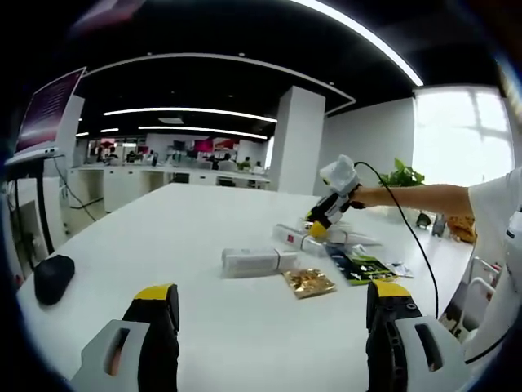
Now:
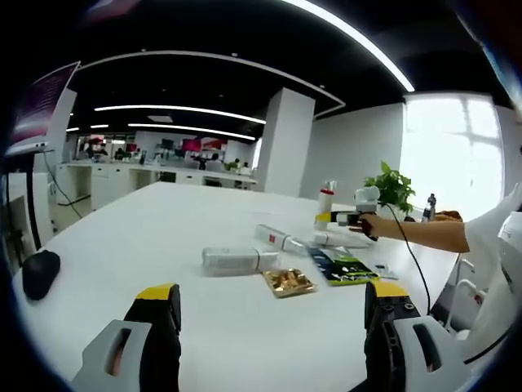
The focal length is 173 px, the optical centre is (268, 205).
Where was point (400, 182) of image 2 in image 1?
[414, 179]
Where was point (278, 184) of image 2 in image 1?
[292, 182]
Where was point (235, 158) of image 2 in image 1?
[247, 158]
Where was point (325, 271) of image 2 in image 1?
[344, 270]
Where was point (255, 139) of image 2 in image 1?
[267, 138]
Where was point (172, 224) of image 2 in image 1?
[188, 226]
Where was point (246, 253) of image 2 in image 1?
[266, 254]
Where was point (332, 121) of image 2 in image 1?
[343, 118]
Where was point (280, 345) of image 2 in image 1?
[303, 347]
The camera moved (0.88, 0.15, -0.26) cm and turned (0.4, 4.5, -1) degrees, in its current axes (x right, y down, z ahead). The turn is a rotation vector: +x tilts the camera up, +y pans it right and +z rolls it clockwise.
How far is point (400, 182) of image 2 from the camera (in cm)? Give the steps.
In image 1: (414, 179)
Lens distortion: too large to triangulate
Depth ≈ 82.9 cm
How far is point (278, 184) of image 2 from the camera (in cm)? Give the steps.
In image 1: (292, 182)
Lens distortion: small
Without the rotation = (292, 182) rotated by (-0.4, -4.5, 1) degrees = (279, 184)
Parallax in x = 279 - 278 = 1 px, too small to triangulate
Depth ≈ 300.9 cm
